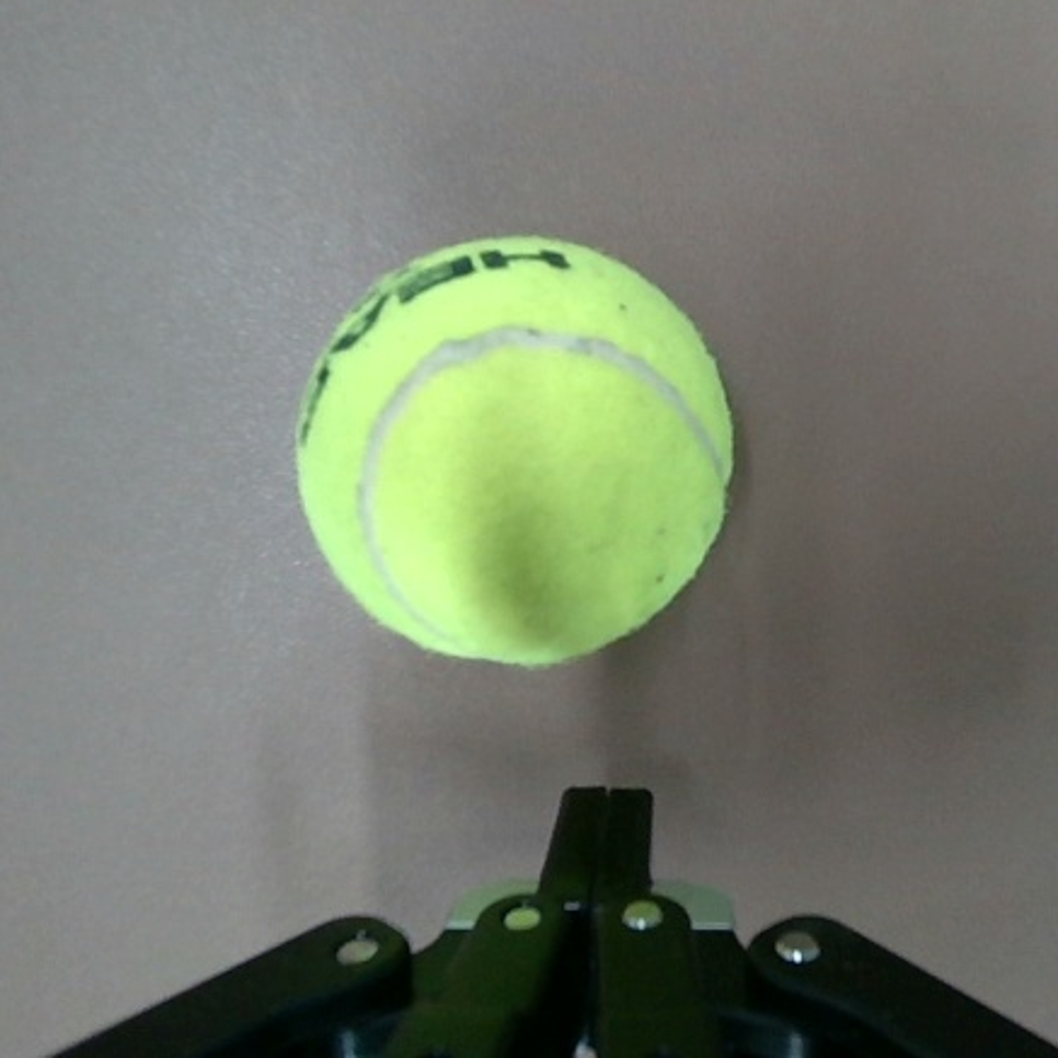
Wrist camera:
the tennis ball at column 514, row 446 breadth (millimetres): 64
